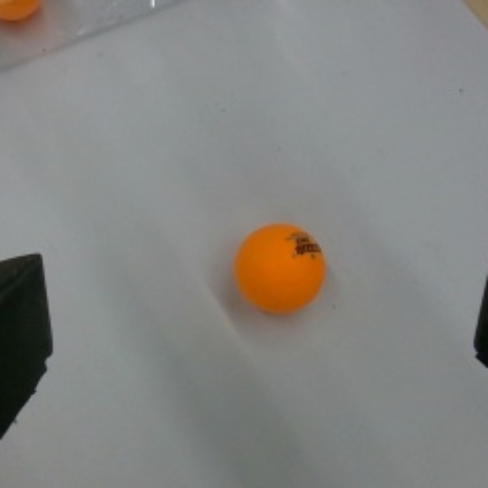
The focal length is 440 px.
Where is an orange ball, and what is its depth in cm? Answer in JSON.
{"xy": [281, 259], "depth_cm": 18.1}
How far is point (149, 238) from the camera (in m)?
0.21
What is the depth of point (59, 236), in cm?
20.7
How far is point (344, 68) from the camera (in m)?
0.26
